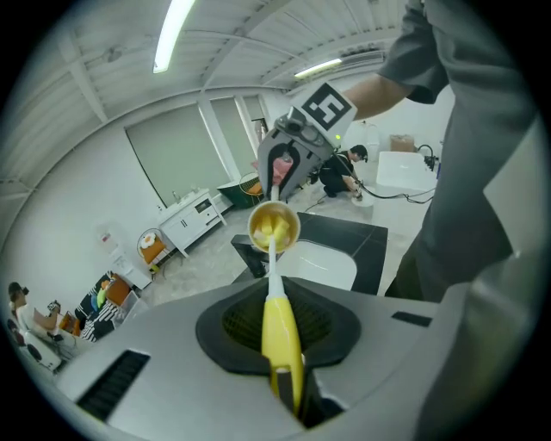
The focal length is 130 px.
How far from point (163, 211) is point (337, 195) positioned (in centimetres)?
314.8

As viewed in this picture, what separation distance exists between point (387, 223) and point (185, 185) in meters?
3.34

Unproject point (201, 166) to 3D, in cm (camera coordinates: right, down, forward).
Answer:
(-154.5, -104.2, 243.4)

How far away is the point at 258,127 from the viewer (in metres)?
3.49

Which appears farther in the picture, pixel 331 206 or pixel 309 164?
pixel 331 206

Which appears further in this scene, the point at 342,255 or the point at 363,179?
the point at 363,179

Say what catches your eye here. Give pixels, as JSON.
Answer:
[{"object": "brush", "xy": [280, 335]}]

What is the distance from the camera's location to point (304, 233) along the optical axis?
0.59 m

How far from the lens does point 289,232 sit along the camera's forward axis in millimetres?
201

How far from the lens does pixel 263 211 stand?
19.5 cm

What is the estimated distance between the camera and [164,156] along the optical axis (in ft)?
6.11

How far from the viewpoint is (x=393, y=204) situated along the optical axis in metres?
1.07

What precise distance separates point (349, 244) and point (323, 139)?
428mm

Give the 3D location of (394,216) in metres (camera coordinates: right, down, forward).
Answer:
(1.310, 0.008, 1.110)

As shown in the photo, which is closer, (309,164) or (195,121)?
(309,164)

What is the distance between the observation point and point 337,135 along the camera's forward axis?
157 mm

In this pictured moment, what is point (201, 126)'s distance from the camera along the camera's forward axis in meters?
2.23

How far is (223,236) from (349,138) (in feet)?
15.17
